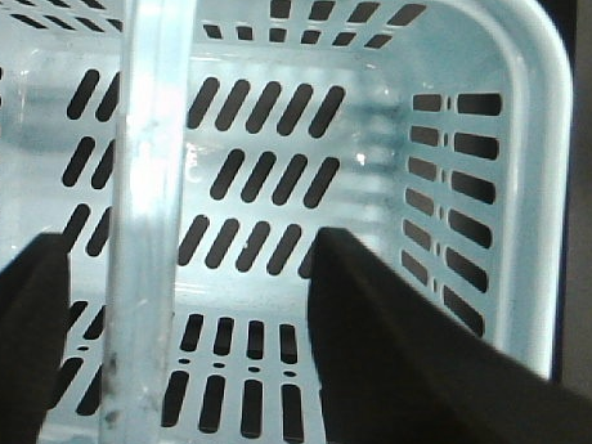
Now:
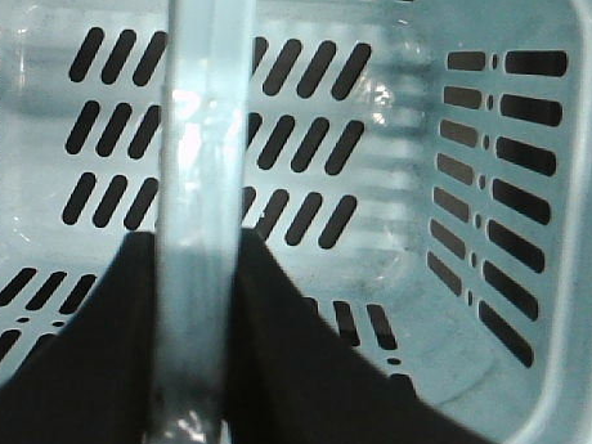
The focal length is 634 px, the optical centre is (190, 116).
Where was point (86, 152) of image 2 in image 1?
[81, 185]
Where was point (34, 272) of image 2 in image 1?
hidden
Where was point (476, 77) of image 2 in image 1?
[435, 117]
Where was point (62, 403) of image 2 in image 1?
on the gripper
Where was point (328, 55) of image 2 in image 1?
[305, 97]
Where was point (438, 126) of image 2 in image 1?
[406, 163]
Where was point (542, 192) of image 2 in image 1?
[485, 219]
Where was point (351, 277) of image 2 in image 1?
hidden
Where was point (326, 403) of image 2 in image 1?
on the gripper
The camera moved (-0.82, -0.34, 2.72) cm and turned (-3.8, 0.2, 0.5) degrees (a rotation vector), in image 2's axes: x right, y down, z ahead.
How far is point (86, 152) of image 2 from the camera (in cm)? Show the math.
In image 1: (81, 185)
Lens distortion: small
With the camera's turn undone = (81, 185) rotated by (3.8, -0.2, -0.5) degrees = (80, 144)
Shift in y = 144 - 152 = -8 px, too small to triangulate
Estimated depth: about 36.0 cm
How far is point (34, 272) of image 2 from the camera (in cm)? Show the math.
In image 1: hidden, so can't triangulate
Estimated depth: about 34.0 cm
